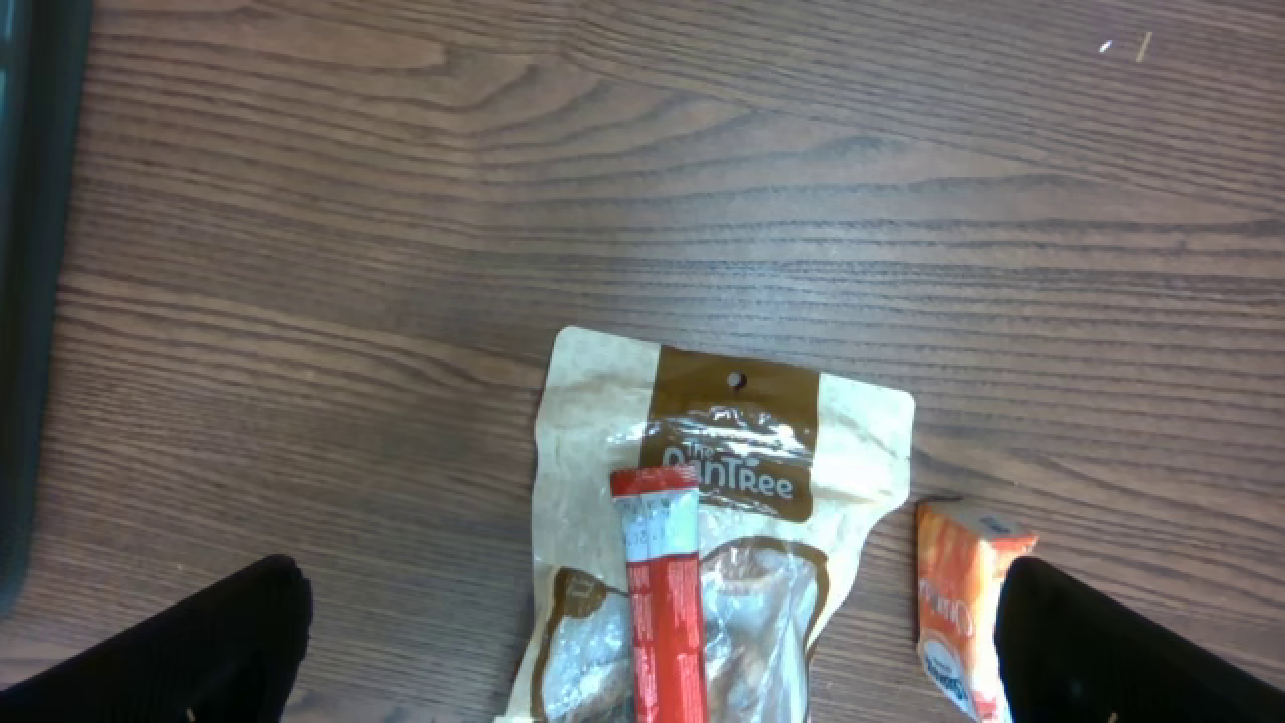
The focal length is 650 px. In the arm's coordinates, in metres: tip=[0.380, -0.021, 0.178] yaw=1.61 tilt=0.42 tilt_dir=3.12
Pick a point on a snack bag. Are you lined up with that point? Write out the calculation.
Snack bag: pixel (792, 434)
Spot straight below the gripper: (632, 434)
Gap right in the image ≈ 0.065 m
Gap up in the image ≈ -0.001 m
Image right, in the arm's axes = (cos(yaw), sin(yaw)) = (cos(1.61), sin(1.61)) = (-0.039, 0.999)
Image up, in the arm's axes = (-sin(yaw), cos(yaw)) = (-0.999, -0.039)
Move = gap right × image right + gap up × image up = 0.065 × (-0.039, 0.999) + (-0.001) × (-0.999, -0.039) = (-0.002, 0.065) m
Goal = tip + move = (0.380, -0.021) + (-0.002, 0.065) = (0.378, 0.044) m
Distance to move = √((-0.002)² + 0.065²) = 0.065 m
Lined up (within 0.02 m)? 0.065 ≥ 0.02, so no
